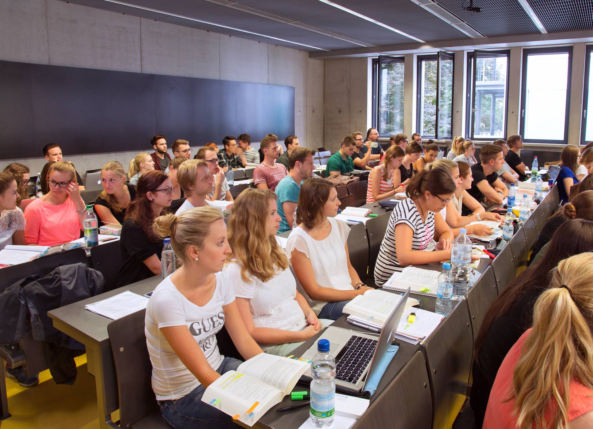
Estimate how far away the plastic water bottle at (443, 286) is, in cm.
237.9
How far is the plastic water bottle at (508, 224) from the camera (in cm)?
374.2
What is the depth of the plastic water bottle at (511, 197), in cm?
509.0
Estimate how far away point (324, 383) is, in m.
1.446
